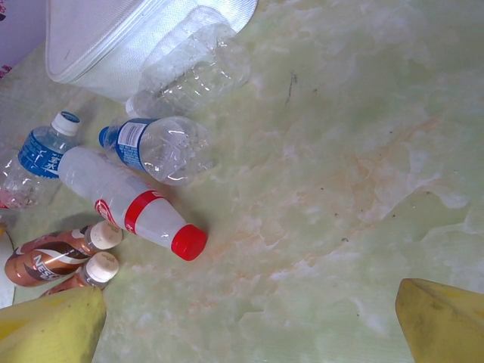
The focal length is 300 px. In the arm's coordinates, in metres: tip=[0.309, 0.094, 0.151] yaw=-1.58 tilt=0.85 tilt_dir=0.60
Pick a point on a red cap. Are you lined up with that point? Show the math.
Red cap: at (189, 242)
Where the gripper would land if lowered straight down: (359, 269)
Error right in the image ~ -0.135 m
Error up in the image ~ 0.024 m
Image right, in the arm's axes = (cos(yaw), sin(yaw)) = (cos(-1.58), sin(-1.58)) = (-0.009, -1.000)
Image up, in the arm's axes = (-sin(yaw), cos(yaw)) = (1.000, -0.009)
Move = error right * image right + error up * image up = -0.135 * (-0.009, -1.000) + 0.024 * (1.000, -0.009) = (0.025, 0.135) m
Goal = tip + move = (0.309, 0.094) + (0.025, 0.135) = (0.334, 0.229) m
Length of the move = sqrt(0.025**2 + 0.135**2) = 0.137 m
Lined up (within 0.02 m)? 0.137 >= 0.02, so no
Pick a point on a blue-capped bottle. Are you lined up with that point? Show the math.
Blue-capped bottle: at (31, 184)
Where the gripper would land if lowered straight down: (359, 269)
Error right in the image ~ -0.421 m
Error up in the image ~ 0.113 m
Image right, in the arm's axes = (cos(yaw), sin(yaw)) = (cos(-1.58), sin(-1.58)) = (-0.009, -1.000)
Image up, in the arm's axes = (-sin(yaw), cos(yaw)) = (1.000, -0.009)
Move = error right * image right + error up * image up = -0.421 * (-0.009, -1.000) + 0.113 * (1.000, -0.009) = (0.117, 0.420) m
Goal = tip + move = (0.309, 0.094) + (0.117, 0.420) = (0.426, 0.514) m
Length of the move = sqrt(0.117**2 + 0.420**2) = 0.436 m
Lined up (within 0.02 m)? 0.436 >= 0.02, so no
